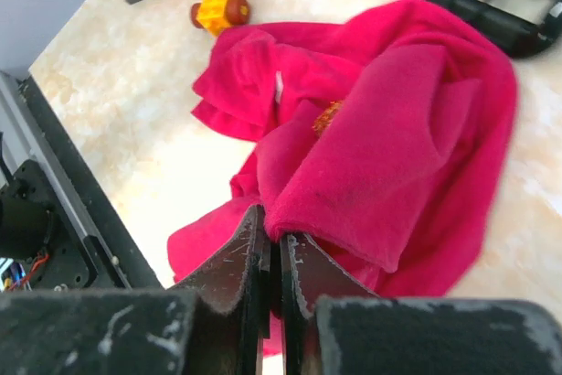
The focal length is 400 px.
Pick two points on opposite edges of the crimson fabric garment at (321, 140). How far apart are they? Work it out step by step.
Real span ≈ 23.8 cm
Edges: (221, 133), (503, 155)
Span in pixels = √((503 - 221)² + (155 - 133)²) = 283 px
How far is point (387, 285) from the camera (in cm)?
26.4
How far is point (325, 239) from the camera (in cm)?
12.4
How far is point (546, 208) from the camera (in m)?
0.260
